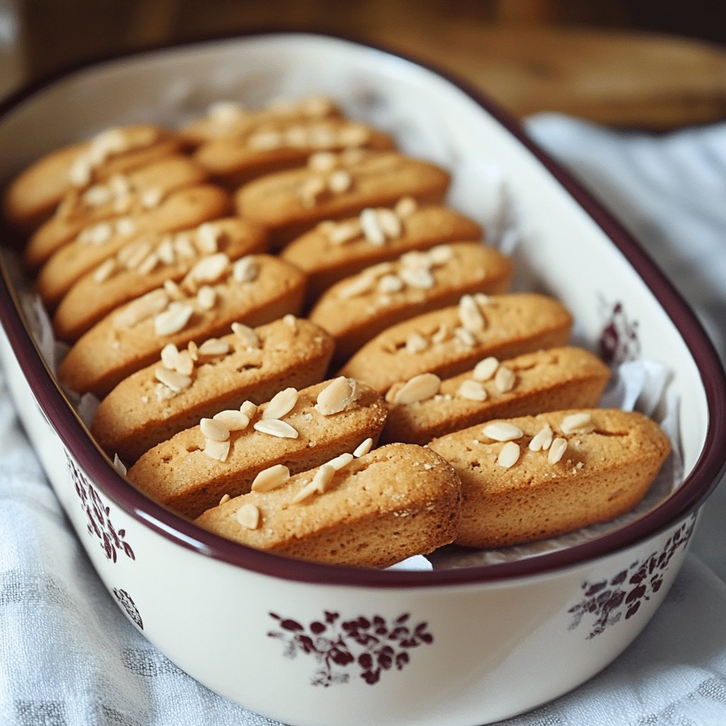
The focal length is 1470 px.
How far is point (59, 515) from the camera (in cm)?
50.3
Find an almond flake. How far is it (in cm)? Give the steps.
Location: (275, 428)
Edges: (252, 424), (297, 433)
Size in pixels = √((297 − 252)² + (433 − 424)²) = 46 px
Real size ≈ 1.4 cm
Distance from the camera = focal length × real size ÷ size in pixels = 1470 × 1.4 ÷ 46 = 44.7 cm
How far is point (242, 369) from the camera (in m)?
0.483
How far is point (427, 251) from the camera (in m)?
0.571
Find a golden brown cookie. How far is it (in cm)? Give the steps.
Location: (350, 511)
Edges: (202, 526), (459, 495)
Size in pixels = √((459 − 202)² + (526 − 495)²) = 259 px
Real size ≈ 7.6 cm
Distance from the camera = focal length × real size ÷ size in pixels = 1470 × 7.6 ÷ 259 = 43.1 cm
